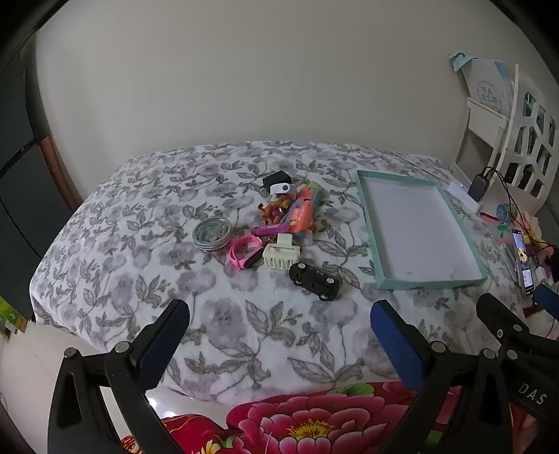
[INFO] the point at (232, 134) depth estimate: 67.8 cm
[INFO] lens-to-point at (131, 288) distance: 30.6 cm
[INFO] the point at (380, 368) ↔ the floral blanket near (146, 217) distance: 53.6 cm
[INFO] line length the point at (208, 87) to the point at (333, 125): 44.0 cm
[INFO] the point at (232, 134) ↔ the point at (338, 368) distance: 73.4 cm
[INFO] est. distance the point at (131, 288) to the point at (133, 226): 18.3 cm
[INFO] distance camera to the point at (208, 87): 55.9 cm
